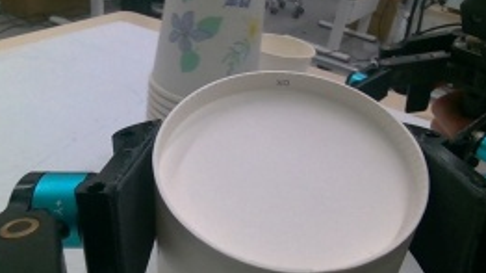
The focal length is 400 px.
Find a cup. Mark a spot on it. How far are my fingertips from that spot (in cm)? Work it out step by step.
Where the fingertips would meet: pixel (273, 173), depth ≈ 11.4 cm
Cup: pixel (282, 231), depth ≈ 7.9 cm
Ahead = object depth − fingertip depth = 7.9 − 11.4 = -3.5 cm
Right of the fingertips ≈ -0.1 cm
Down from the fingertips ≈ 0.9 cm
Distance = √(ahead² + right² + down²) = √((-3.5)² + (-0.1)² + 0.9²) = 3.6 cm
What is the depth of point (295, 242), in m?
0.077
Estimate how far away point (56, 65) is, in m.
0.467
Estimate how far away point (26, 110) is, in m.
0.375
